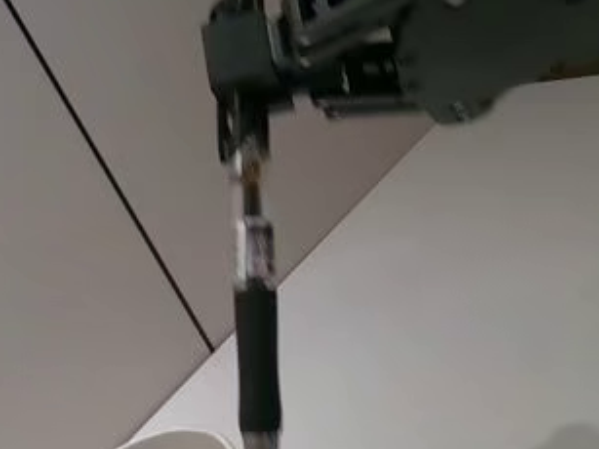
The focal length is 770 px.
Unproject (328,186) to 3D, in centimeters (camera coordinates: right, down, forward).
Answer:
(2.6, -3.2, 67.4)

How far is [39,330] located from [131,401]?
86 millimetres

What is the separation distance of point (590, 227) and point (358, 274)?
0.172m

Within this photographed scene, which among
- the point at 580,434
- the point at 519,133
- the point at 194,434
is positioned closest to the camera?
the point at 194,434

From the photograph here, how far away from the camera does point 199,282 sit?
1.871ft

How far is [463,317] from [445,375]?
58 millimetres

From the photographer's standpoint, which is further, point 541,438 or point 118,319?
point 118,319

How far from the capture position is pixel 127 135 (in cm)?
52.6

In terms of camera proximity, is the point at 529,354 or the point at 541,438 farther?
the point at 529,354

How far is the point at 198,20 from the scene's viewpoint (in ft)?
1.867

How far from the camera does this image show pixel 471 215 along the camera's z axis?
1.991ft

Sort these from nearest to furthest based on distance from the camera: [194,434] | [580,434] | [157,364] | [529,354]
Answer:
1. [194,434]
2. [580,434]
3. [529,354]
4. [157,364]

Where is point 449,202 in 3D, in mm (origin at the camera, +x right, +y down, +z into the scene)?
(124, -18, 637)

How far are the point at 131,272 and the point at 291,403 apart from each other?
0.144 metres

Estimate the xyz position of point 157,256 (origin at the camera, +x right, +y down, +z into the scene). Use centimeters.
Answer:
(-10.0, 2.3, 54.5)

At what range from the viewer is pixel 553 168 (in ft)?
2.078

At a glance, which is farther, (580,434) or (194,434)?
(580,434)

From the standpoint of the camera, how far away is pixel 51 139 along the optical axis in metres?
0.486

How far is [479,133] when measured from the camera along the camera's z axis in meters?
0.739

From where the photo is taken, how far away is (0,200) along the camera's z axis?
46.2 centimetres

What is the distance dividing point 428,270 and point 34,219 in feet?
0.891

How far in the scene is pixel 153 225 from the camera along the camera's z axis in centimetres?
54.0

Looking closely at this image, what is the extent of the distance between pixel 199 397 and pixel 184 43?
0.249 meters
